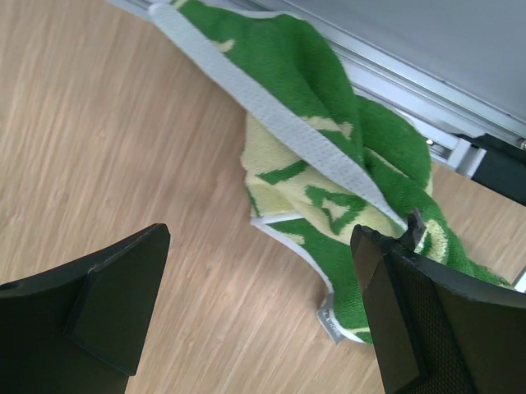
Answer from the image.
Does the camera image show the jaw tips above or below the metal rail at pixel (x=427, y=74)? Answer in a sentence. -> The jaw tips appear below the metal rail at pixel (x=427, y=74) in the camera image.
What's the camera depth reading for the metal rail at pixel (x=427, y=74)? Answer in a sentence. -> From where the picture was taken, the metal rail at pixel (x=427, y=74) is about 25.9cm away.
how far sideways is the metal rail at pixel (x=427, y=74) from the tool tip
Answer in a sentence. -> For the fingers to line up with the metal rail at pixel (x=427, y=74), the hand should shift 13.5cm right.
